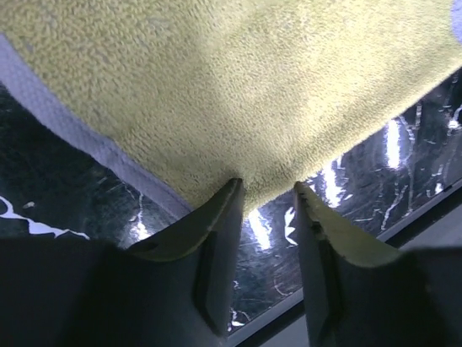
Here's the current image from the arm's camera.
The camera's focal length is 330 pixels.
Question: How far into the scene is the towel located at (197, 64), counting from the camera?
Answer: 4.6 inches

Question: With respect to the gripper, is the towel located on the left or on the right?
Answer: left

